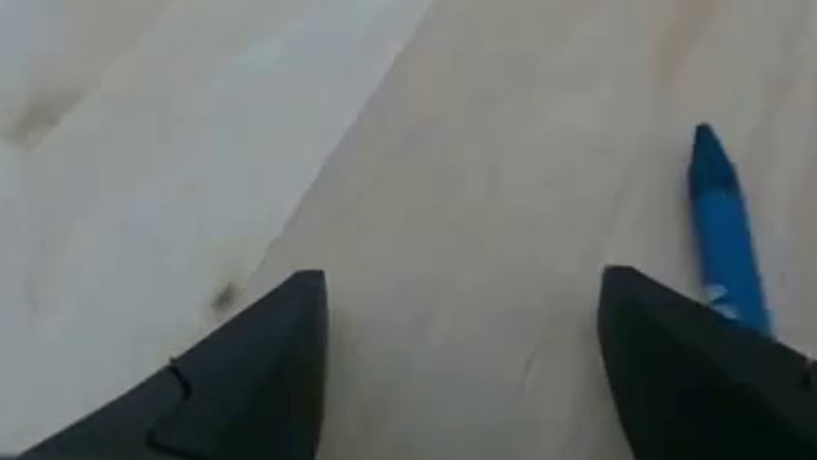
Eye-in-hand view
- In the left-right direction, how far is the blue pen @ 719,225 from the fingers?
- Right 3.8 centimetres.
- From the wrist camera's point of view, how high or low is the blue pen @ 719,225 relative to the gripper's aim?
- Up 1.1 centimetres.
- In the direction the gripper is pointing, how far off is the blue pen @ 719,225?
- Roughly 0.6 centimetres.
